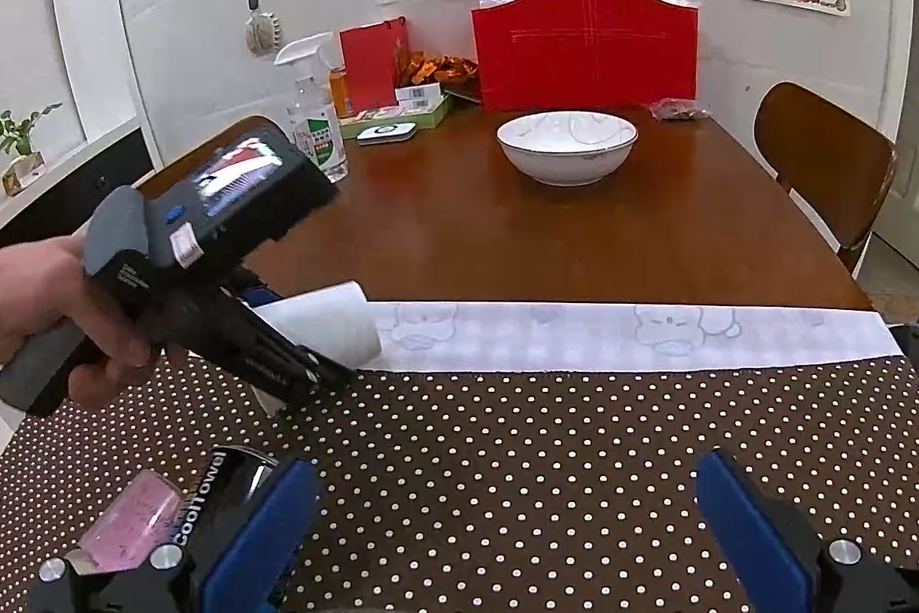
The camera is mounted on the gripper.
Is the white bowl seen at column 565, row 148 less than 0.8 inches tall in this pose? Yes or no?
no
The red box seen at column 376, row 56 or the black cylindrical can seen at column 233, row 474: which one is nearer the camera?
the black cylindrical can
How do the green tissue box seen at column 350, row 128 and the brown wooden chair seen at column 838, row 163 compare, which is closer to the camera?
the brown wooden chair
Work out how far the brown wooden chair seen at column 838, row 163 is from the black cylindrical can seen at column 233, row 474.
32.4 inches
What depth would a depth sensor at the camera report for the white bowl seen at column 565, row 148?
22.9 inches
